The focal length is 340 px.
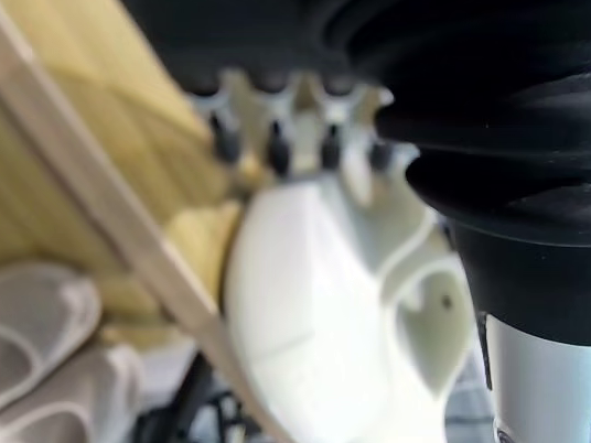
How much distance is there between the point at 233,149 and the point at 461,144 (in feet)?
0.343

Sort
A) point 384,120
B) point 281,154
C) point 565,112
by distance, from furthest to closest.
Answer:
point 281,154, point 384,120, point 565,112

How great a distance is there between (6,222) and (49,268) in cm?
5.7

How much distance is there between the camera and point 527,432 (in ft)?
0.311

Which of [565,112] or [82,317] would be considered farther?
[82,317]

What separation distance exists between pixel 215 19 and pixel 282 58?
1.8 cm

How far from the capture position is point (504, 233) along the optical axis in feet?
0.221

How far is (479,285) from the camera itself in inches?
3.60

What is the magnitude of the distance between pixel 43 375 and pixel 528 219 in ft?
1.224

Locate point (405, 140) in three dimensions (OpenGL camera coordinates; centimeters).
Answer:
(2.4, 1.8, -7.4)

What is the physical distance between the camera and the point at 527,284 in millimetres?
79

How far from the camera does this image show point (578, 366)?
0.081 metres

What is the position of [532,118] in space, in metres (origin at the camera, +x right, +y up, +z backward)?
(0.038, 0.017, -0.054)

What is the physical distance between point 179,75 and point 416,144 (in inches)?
2.75

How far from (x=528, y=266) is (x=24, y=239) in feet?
1.402

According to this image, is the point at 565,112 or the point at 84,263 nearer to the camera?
the point at 565,112

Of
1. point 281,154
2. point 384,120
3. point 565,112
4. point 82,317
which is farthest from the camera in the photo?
point 82,317

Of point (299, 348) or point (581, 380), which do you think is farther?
point (299, 348)

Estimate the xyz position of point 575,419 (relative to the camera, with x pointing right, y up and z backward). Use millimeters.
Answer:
(74, -53, -85)

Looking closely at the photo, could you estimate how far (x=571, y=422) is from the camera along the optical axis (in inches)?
3.38

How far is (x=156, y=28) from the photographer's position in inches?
3.37

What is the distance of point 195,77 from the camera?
0.102 metres

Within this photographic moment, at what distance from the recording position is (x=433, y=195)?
7.8cm
